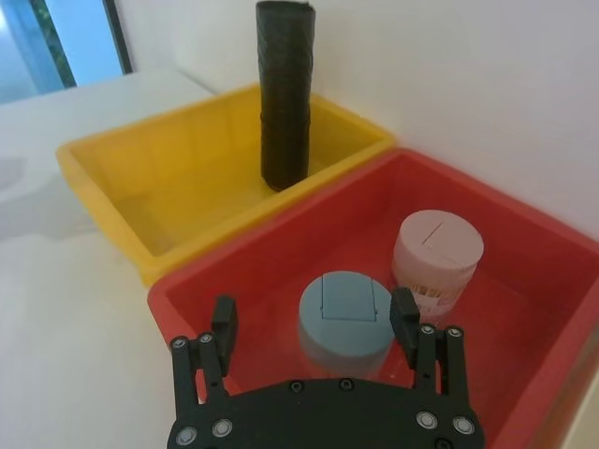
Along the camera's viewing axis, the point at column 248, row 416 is 10.3 cm out.
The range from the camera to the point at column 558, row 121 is 23.8 cm.
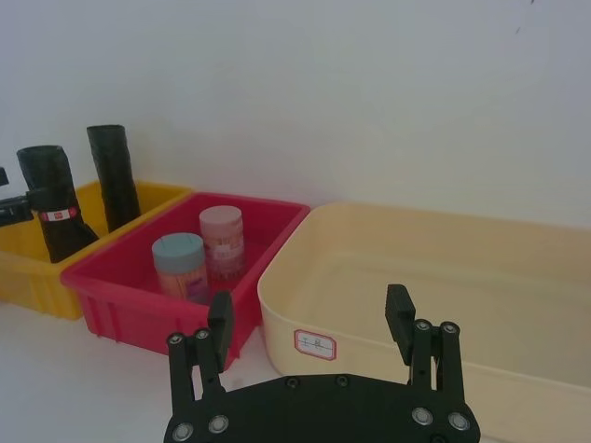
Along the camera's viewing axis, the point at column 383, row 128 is 43.6 cm out.
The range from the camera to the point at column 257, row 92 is 46.7 cm.
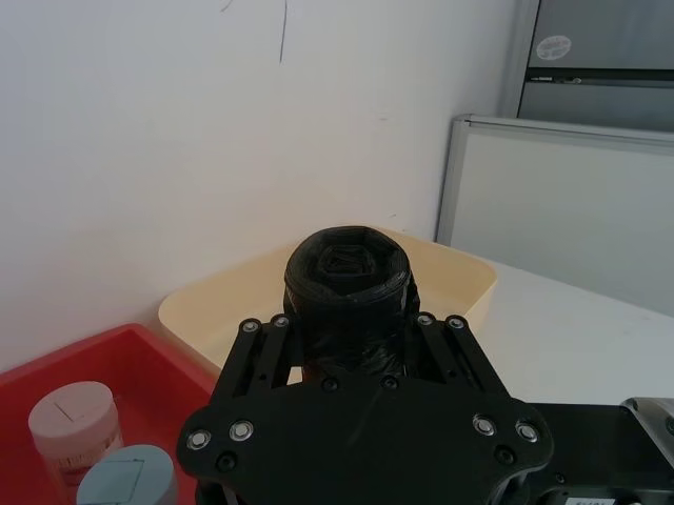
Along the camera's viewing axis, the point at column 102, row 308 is 38.3 cm out.
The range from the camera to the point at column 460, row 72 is 82.2 cm.
